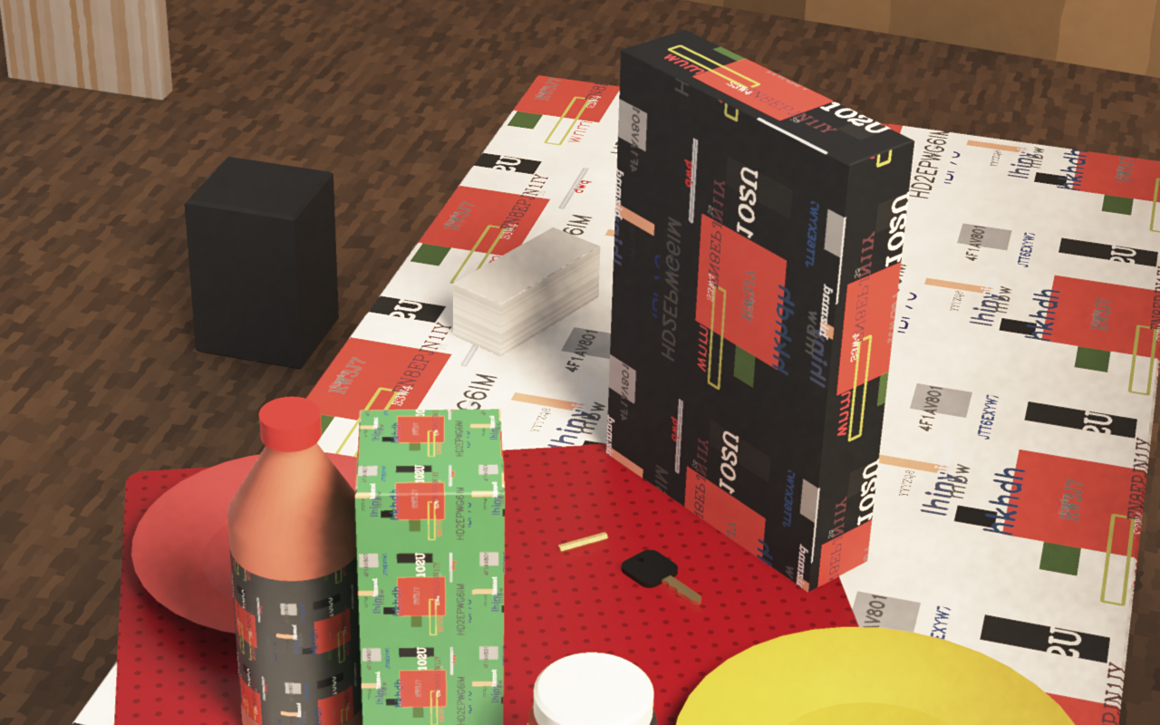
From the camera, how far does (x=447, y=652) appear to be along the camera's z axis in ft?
3.628

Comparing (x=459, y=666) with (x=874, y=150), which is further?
(x=874, y=150)

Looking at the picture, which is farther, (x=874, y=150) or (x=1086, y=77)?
(x=1086, y=77)

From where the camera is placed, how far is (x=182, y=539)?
4.358 feet

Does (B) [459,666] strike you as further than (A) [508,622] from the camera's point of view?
No

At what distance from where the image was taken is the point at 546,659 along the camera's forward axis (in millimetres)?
1257

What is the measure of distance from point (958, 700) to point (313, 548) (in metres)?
0.365

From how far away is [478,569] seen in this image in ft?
3.544

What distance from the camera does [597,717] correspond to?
105.5 centimetres

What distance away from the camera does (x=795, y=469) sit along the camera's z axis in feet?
4.220

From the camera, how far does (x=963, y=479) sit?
141.9 centimetres

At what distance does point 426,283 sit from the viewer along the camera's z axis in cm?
161.6

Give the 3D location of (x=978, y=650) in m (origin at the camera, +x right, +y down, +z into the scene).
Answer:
(0.225, 0.163, 1.274)

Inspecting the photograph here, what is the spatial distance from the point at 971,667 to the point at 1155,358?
1.322 ft

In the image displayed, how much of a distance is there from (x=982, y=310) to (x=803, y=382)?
15.18 inches

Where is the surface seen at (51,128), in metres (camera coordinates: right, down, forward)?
(-0.769, -0.341, 3.275)

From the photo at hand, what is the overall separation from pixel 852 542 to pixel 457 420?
315 mm
